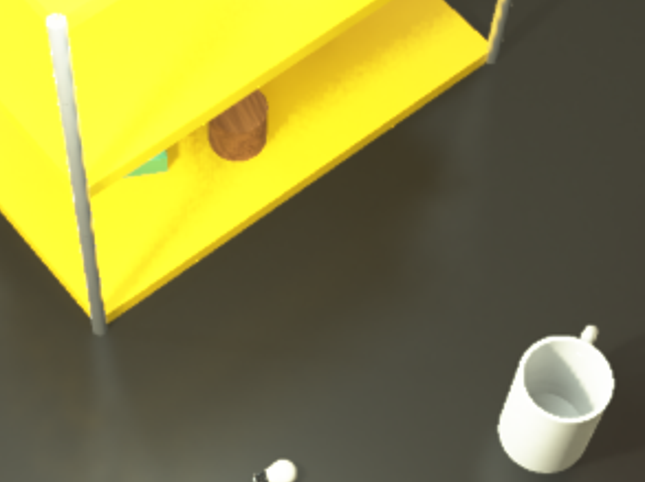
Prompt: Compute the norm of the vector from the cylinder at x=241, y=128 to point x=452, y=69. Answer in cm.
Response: 23 cm

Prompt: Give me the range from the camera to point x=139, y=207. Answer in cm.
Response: 149 cm

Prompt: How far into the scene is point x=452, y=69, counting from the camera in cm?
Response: 158 cm

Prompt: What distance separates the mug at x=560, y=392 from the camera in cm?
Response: 143 cm

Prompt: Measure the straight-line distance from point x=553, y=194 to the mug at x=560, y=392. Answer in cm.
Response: 20 cm

